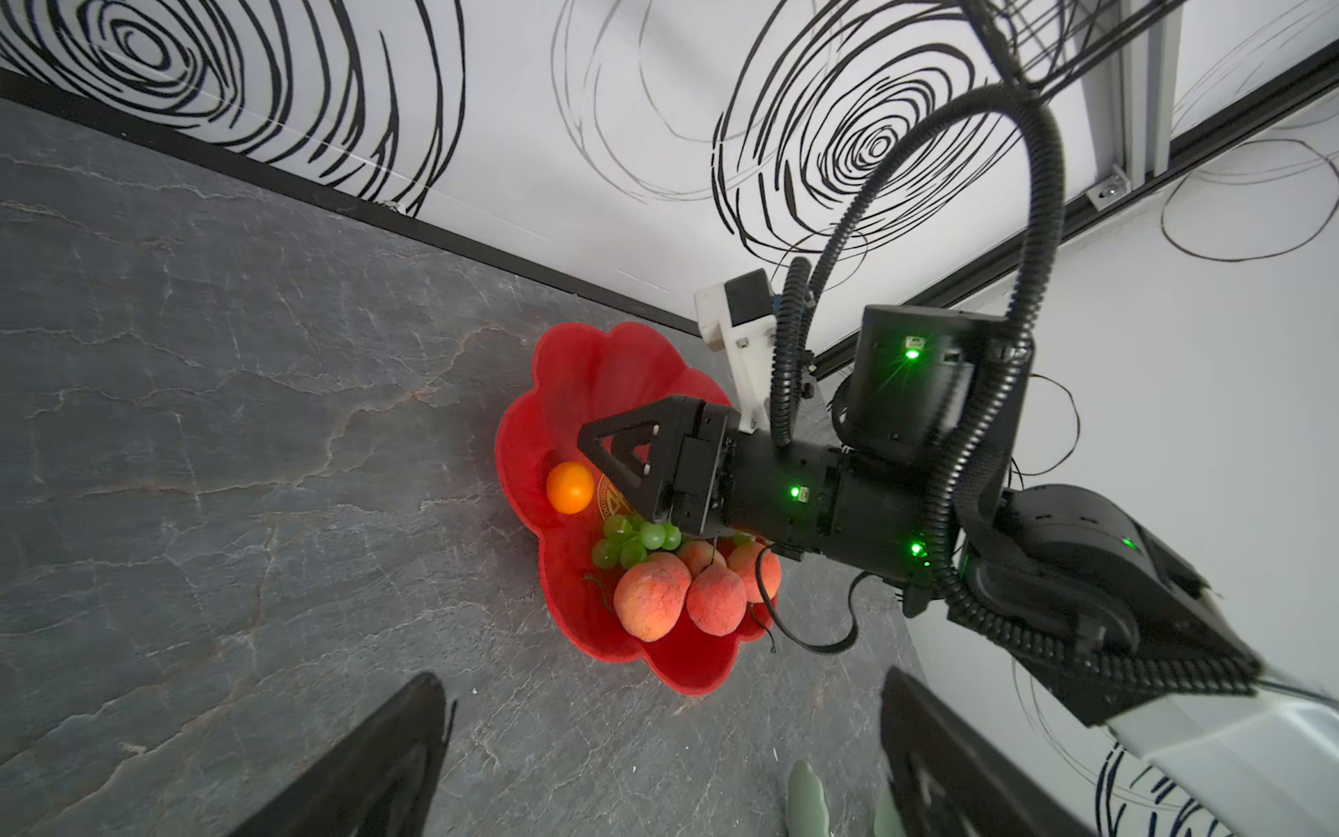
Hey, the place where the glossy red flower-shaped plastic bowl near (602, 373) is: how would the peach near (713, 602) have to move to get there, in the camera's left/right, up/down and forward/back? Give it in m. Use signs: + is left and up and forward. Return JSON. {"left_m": 0.083, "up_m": 0.149, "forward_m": 0.059}
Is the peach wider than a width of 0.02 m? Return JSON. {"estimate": true}
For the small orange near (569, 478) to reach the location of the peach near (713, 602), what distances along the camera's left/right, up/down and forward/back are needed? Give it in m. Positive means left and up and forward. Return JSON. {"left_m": -0.095, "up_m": -0.079, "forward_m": 0.007}
